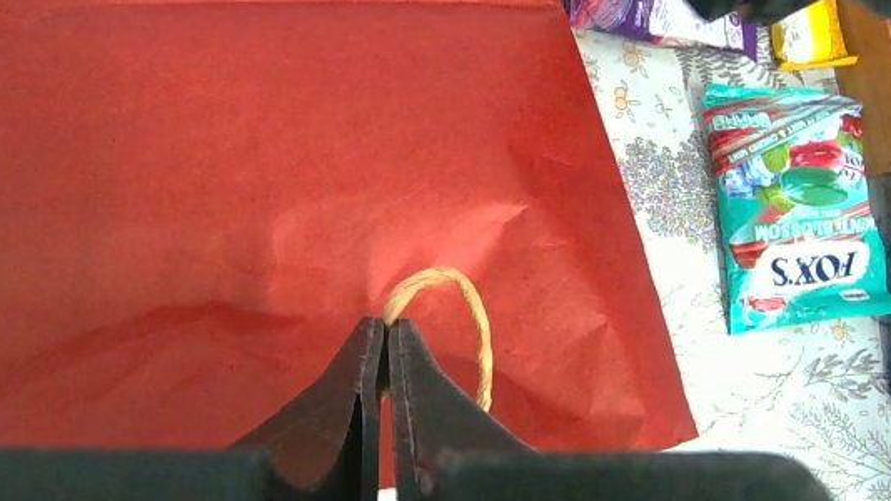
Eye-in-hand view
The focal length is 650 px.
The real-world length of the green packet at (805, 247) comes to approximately 17.1 centimetres.
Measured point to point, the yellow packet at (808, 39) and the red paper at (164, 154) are 48.5 centimetres apart.
